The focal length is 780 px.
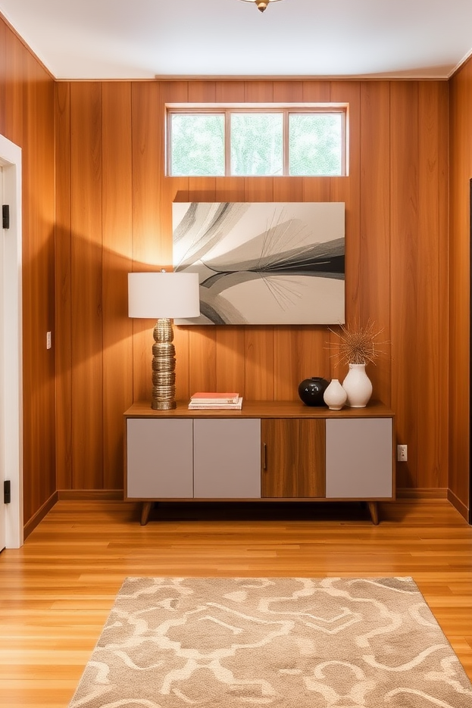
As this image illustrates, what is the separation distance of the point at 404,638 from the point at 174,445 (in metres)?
1.88

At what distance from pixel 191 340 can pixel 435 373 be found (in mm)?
1583

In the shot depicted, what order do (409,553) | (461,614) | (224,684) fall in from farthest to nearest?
1. (409,553)
2. (461,614)
3. (224,684)

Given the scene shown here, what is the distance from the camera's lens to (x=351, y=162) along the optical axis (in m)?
4.92

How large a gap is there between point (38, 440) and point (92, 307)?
93 centimetres

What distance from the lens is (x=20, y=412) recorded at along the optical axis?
13.6 ft

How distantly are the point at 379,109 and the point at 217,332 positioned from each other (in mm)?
1763

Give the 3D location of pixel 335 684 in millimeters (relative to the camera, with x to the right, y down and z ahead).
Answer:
(335, 1115, 2658)

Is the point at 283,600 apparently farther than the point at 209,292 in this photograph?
No

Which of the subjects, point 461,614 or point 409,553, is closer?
point 461,614

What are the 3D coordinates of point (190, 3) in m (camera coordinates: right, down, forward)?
(-0.21, -1.65, 3.59)

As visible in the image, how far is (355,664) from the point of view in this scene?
280 centimetres

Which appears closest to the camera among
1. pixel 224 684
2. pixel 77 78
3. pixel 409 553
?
pixel 224 684

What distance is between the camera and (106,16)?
12.3 feet

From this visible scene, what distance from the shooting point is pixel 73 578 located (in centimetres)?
368

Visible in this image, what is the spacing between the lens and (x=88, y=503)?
5.00 metres

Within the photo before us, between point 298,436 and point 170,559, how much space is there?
1.05 meters

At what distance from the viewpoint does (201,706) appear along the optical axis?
253cm

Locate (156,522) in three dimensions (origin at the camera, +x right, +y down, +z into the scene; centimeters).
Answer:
(-47, 99, 462)

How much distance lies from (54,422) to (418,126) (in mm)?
3000

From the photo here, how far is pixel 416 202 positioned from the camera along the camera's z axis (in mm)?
4939

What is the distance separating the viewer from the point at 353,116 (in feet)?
16.1
